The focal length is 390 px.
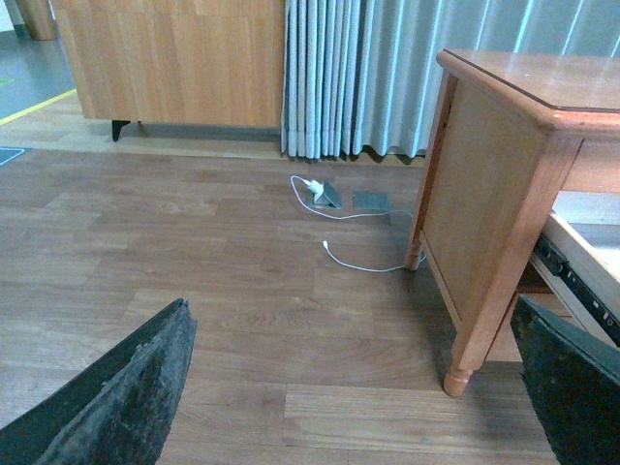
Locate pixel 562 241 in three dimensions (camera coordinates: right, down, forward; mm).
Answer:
(296, 4, 450)

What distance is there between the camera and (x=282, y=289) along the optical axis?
0.94 m

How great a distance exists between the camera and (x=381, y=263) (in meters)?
1.03

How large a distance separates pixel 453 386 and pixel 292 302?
38.4cm

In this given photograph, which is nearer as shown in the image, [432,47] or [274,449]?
[274,449]

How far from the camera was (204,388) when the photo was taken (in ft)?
2.28

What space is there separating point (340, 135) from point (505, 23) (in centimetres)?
68.5

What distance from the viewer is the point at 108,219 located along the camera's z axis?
117.1 centimetres

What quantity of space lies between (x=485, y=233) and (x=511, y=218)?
8.1cm

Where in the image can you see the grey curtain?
(339, 78)

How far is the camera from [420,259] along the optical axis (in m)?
1.03

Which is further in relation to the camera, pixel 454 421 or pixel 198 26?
pixel 198 26

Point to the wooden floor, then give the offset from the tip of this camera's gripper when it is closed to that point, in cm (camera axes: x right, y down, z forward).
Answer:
[195,252], offset (-32.0, 1.9, 94.4)

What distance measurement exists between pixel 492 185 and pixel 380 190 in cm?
85.9

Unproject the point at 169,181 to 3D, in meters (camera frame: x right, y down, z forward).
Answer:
(-0.508, -0.205, 1.391)

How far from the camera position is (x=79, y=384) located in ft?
0.22

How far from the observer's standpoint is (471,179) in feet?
2.02

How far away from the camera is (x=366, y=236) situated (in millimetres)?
1137

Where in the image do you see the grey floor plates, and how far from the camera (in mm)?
[329, 197], 1306 mm
